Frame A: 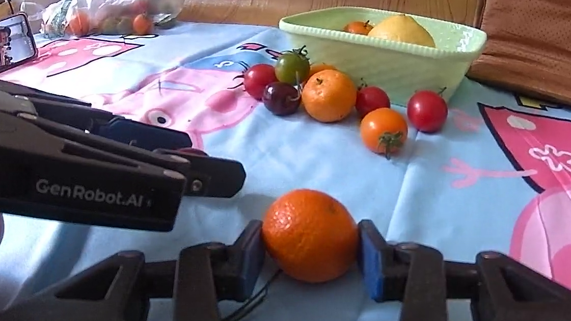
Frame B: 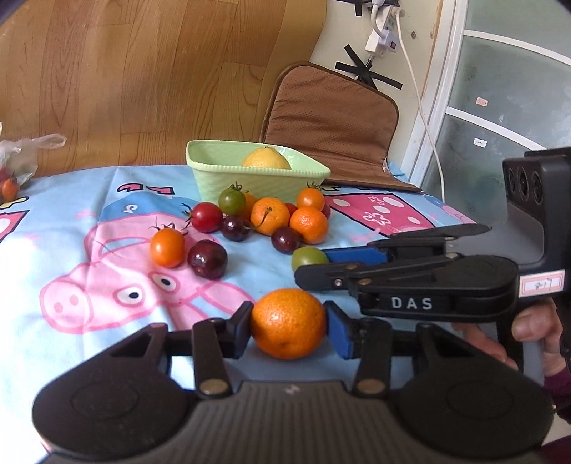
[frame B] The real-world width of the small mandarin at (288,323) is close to 0.038 meters.
